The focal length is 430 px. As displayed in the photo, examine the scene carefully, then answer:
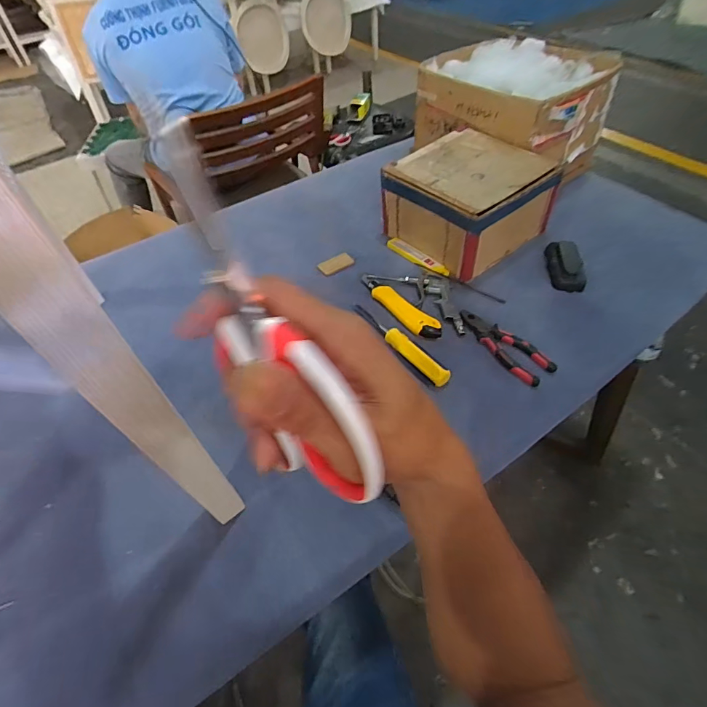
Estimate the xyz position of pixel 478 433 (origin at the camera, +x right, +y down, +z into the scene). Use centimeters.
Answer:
(16.5, 10.6, 57.0)

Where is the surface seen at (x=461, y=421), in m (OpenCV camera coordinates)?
(0.148, 0.093, 0.589)

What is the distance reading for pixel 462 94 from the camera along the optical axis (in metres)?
0.81

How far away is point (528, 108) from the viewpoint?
729 millimetres

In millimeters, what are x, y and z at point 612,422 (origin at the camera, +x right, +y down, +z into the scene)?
(686, 184, 1143)

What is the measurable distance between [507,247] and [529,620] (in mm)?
627

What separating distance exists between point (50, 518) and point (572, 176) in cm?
108.1

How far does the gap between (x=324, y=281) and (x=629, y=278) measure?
55.0cm

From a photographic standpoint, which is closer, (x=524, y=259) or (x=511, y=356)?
(x=511, y=356)

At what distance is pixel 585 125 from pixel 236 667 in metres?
1.00

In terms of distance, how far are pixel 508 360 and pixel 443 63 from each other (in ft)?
2.23

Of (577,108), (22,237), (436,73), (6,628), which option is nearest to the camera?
(22,237)

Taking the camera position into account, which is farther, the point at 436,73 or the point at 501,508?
the point at 501,508

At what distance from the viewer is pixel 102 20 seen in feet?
4.31

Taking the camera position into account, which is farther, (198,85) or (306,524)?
(198,85)

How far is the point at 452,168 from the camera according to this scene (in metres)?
0.74

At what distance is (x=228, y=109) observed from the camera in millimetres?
1263

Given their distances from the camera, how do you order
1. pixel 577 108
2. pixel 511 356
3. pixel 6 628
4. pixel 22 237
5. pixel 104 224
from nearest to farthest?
pixel 22 237, pixel 6 628, pixel 511 356, pixel 577 108, pixel 104 224

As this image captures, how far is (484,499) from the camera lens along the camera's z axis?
24.9 cm

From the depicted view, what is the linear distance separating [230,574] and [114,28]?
1.62 metres

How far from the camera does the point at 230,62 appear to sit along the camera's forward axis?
1510 millimetres

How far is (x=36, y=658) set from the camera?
0.42 metres

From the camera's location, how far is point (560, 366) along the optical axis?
0.63 metres
